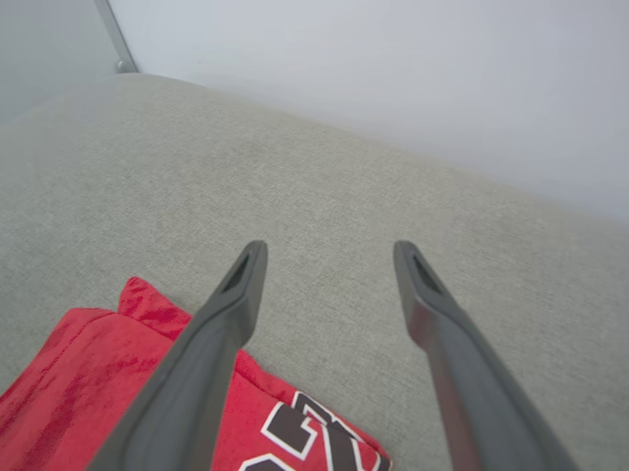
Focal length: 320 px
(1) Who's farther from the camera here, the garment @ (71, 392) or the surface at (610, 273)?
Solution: the surface at (610, 273)
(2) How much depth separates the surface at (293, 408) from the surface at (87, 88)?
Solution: roughly 33.4 centimeters
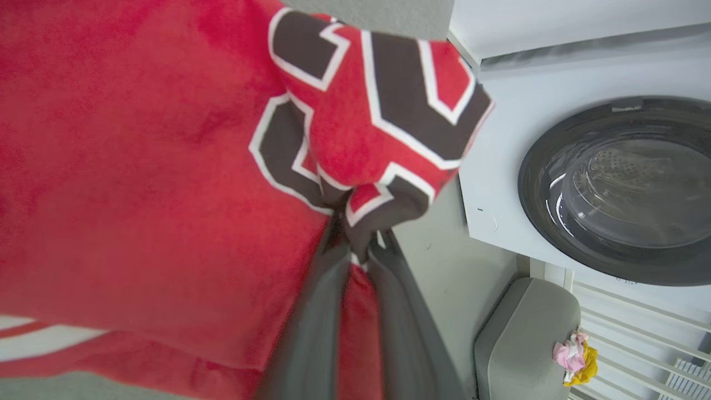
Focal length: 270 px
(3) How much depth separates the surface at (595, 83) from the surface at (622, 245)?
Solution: roughly 12.8 centimeters
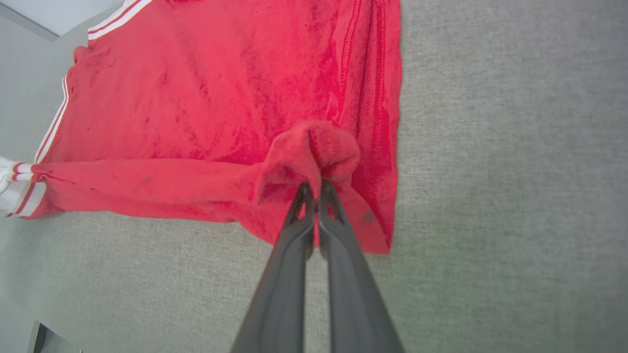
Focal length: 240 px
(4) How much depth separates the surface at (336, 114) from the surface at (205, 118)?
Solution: roughly 4.5 centimeters
